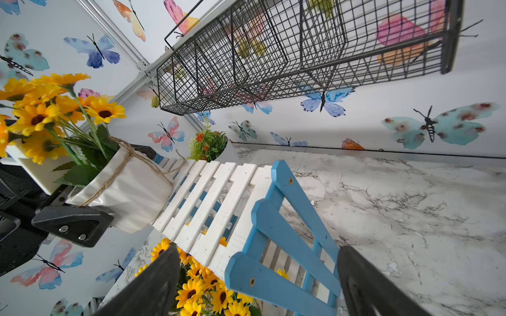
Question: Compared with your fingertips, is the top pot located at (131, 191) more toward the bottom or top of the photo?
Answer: Top.

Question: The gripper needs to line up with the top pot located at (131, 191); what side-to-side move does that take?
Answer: 15.7 cm to the left.

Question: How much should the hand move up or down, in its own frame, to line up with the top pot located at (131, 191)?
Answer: 4.9 cm down.

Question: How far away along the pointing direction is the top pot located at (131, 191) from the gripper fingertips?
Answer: 11.8 cm.

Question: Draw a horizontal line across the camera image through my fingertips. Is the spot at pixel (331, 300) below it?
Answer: Yes.

